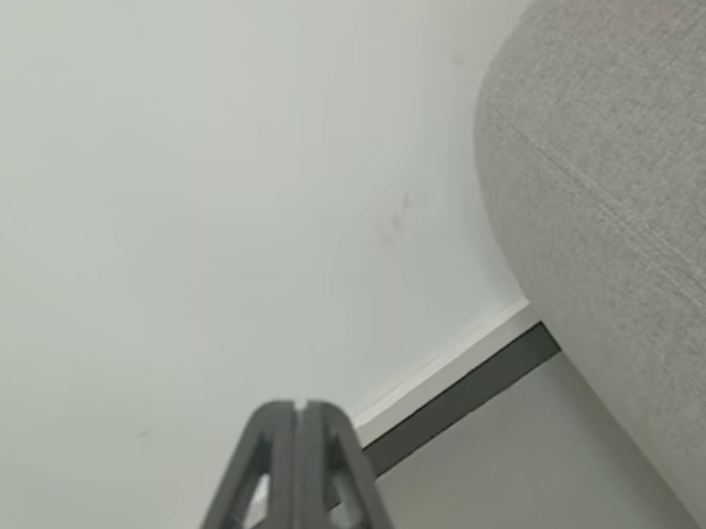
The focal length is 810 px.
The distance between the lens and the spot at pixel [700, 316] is 262 millimeters.
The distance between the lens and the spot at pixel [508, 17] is 598 millimeters.
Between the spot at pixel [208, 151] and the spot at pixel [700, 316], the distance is 409 millimeters.
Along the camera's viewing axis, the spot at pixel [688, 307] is 268 millimeters out.
